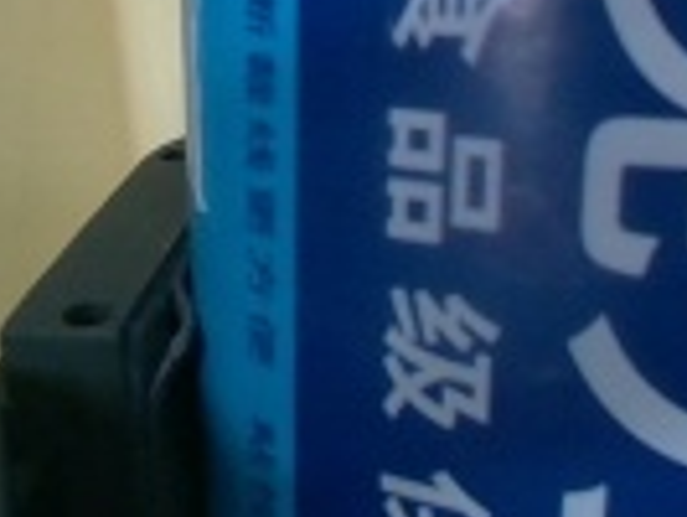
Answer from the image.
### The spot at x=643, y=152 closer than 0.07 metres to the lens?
Yes.

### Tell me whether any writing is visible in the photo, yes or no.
Yes, there is writing.

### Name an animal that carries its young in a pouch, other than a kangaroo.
A wombat carries its young in a pouch.

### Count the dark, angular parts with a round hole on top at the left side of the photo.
There is one such dark part.

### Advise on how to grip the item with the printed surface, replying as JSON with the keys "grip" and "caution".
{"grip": "Close gently on opposite sides with even pressure", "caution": "Avoid squeezing hard, as the packaging may dent or crumple"}

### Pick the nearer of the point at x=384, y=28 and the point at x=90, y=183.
point at x=384, y=28

